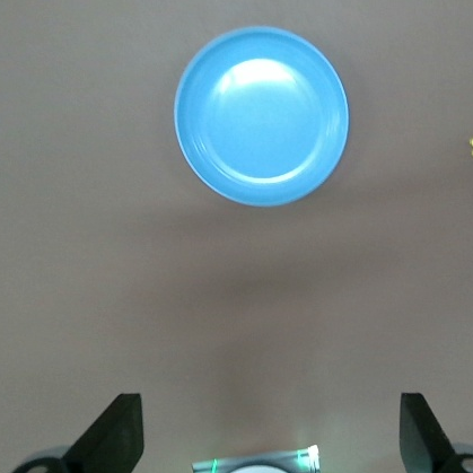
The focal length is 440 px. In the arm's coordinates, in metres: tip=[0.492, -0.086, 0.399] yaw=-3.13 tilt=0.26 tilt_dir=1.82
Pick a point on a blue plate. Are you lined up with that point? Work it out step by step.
Blue plate: at (263, 114)
Going straight down, the gripper lands at: (271, 182)
Error right in the picture: about -0.006 m
Error up in the picture: about 0.080 m
Picture right, in the arm's axes = (cos(yaw), sin(yaw)) = (cos(-3.13), sin(-3.13)) = (-1.000, -0.012)
Picture up, in the arm's axes = (-sin(yaw), cos(yaw)) = (0.012, -1.000)
Move = error right * picture right + error up * picture up = -0.006 * (-1.000, -0.012) + 0.080 * (0.012, -1.000) = (0.007, -0.080) m
New position = tip + move = (0.492, -0.086) + (0.007, -0.080) = (0.499, -0.166) m
Length of the move = sqrt(0.007^2 + (-0.080)^2) = 0.080 m
Lined up (within 0.02 m)? 0.080 >= 0.02, so no
